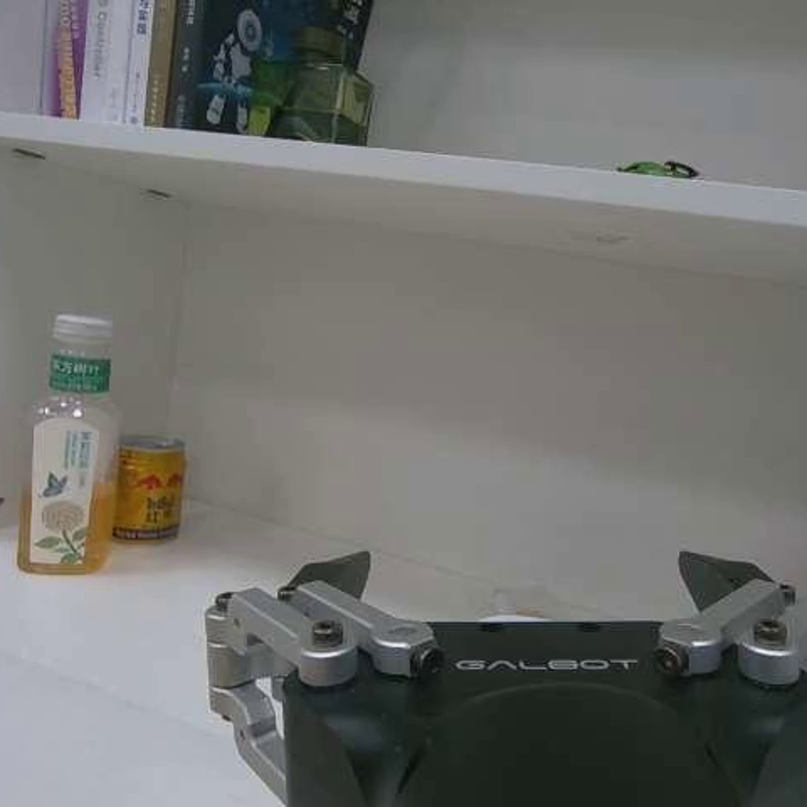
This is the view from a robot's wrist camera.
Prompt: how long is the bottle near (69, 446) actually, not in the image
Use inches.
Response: 8.0 in

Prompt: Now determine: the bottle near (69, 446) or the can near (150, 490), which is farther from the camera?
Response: the can

